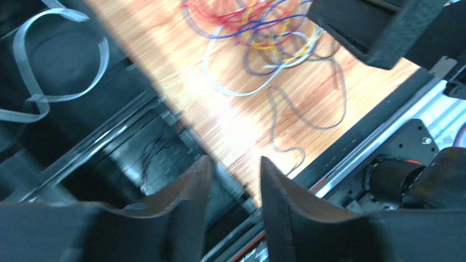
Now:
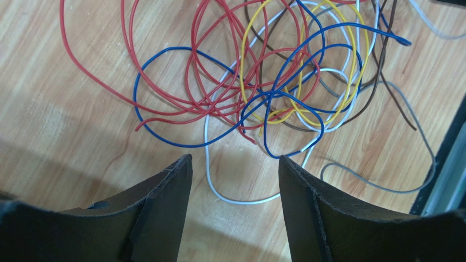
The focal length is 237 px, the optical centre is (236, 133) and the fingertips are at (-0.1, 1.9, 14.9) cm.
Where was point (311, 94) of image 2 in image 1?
[284, 43]
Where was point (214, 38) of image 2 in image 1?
out of view
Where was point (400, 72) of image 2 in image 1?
[346, 62]
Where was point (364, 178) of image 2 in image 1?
[299, 114]
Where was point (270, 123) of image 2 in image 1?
[254, 46]
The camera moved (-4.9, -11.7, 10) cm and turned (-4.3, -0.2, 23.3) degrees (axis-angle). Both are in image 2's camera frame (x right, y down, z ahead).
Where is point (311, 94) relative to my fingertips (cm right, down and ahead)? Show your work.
In image 1: (284, 43)
Lens distortion: small
Without the rotation = (284, 43) rotated by (4.3, 0.2, -23.3) degrees = (242, 10)
Shift in y = 10 - 94 = -84 px
Pixels from centre = 10 - 133 = -123 px
Depth = (focal length * move down - pixels from centre * move ahead) / shift = (237 * (-11.7) - (-123) * 10) / (-84) = (-2772.9 - (-1230)) / (-84) = -1542.9 / (-84) = 18.4 cm
Right of the camera = (x - centre x) * depth / focal length = (311 - 236) * 18.4 / 237 = 5.8 cm
Down from the camera = (y - centre y) * depth / focal length = (94 - 133) * 18.4 / 237 = -3.0 cm
Offset = (right, down, depth) - fingertips = (5.8, -3.0, 18.4) - (-0.1, 1.9, 14.9) = (5.9, -4.9, 3.5) cm
Between the fingers? no
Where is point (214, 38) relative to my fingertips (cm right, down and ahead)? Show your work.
In image 1: out of view, so can't triangulate
Estimated depth ~ 17.1 cm
Right of the camera = (x - centre x) * depth / focal length = (214 - 236) * 17.1 / 237 = -1.6 cm
Down from the camera = (y - centre y) * depth / focal length = (38 - 133) * 17.1 / 237 = -6.9 cm
Offset = (right, down, depth) - fingertips = (-1.6, -6.9, 17.1) - (-0.1, 1.9, 14.9) = (-1.5, -8.8, 2.2) cm
Between the fingers? no
